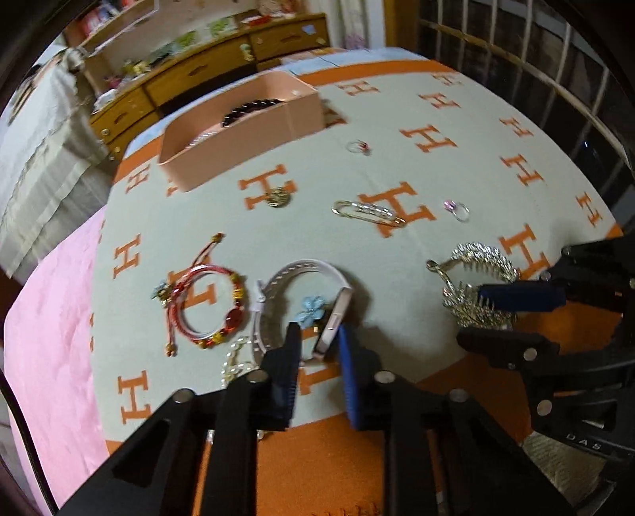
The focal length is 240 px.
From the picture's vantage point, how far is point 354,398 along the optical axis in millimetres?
75

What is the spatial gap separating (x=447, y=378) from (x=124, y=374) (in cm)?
25.4

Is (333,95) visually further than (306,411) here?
Yes

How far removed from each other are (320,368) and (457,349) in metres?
0.086

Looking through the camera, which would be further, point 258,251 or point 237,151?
point 237,151

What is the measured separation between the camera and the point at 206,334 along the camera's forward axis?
0.511ft

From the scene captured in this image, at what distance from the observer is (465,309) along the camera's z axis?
128 millimetres

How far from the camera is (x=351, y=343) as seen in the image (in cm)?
10.4

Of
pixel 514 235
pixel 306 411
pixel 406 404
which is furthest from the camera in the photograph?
pixel 514 235

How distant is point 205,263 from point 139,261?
0.304ft

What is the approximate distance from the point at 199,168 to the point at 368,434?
26.5 cm

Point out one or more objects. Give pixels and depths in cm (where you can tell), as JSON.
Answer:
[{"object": "pale pink smartwatch", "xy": [333, 319], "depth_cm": 12.7}, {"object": "orange-and-cream blanket", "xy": [397, 258], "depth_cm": 15.9}, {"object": "window grille", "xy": [556, 79]}]

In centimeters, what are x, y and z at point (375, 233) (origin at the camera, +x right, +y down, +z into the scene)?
(4.3, -2.6, 17.0)

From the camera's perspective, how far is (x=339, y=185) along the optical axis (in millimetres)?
194

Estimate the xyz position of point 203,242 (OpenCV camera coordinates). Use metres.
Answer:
(-0.096, -0.023, 0.193)

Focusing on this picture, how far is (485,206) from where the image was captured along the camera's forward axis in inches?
6.50

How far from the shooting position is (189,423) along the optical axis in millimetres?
55

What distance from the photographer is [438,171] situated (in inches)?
7.37
